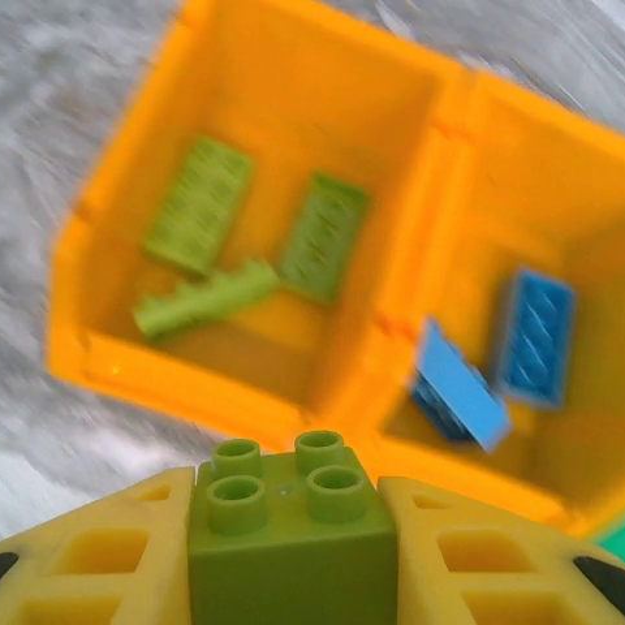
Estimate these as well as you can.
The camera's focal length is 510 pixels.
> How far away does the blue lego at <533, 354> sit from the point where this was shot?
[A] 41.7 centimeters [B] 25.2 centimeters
B
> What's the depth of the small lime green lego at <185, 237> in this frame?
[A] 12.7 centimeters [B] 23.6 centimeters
B
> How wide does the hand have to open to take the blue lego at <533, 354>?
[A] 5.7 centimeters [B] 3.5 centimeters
B
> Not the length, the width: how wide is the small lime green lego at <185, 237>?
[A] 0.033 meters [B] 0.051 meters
A
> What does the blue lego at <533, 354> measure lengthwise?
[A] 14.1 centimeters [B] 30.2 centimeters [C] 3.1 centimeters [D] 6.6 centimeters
D
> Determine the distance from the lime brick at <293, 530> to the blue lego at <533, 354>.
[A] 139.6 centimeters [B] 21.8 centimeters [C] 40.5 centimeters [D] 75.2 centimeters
B
